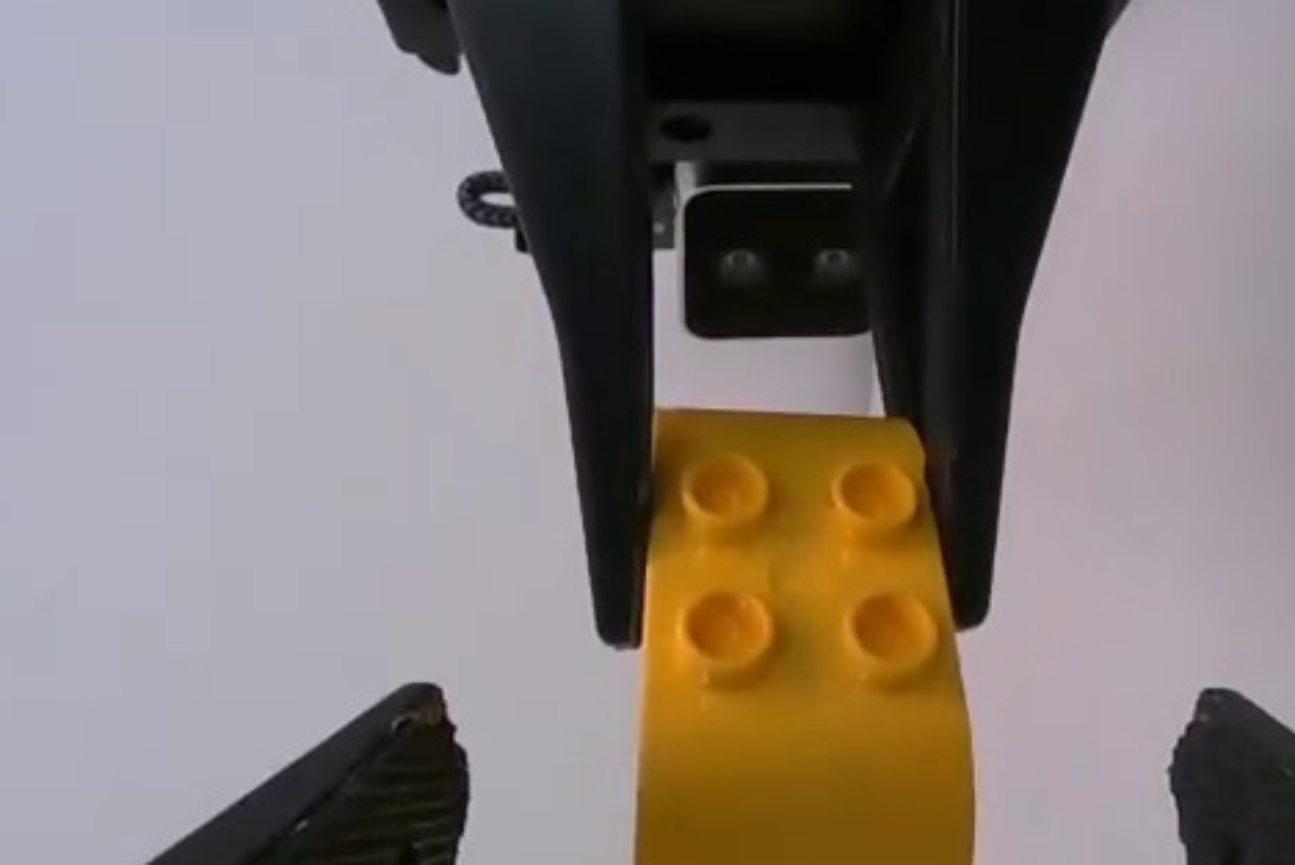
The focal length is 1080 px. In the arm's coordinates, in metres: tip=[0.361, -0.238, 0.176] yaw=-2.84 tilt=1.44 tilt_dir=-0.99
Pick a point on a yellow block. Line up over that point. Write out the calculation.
Yellow block: at (804, 758)
Spot straight below the gripper: (813, 747)
Gap right in the image ~ -0.001 m
Gap up in the image ~ -0.001 m
Image right, in the arm's axes = (cos(yaw), sin(yaw)) = (cos(-2.84), sin(-2.84)) = (-0.955, -0.297)
Image up, in the arm's axes = (-sin(yaw), cos(yaw)) = (0.297, -0.955)
Move = gap right * image right + gap up * image up = -0.001 * (-0.955, -0.297) + (-0.001) * (0.297, -0.955) = (0.001, 0.001) m
Target = tip + move = (0.361, -0.238) + (0.001, 0.001) = (0.362, -0.237) m
Length of the move = sqrt(0.001**2 + 0.001**2) = 0.001 m
Lined up already (within 0.02 m)? 0.001 < 0.02, so yes
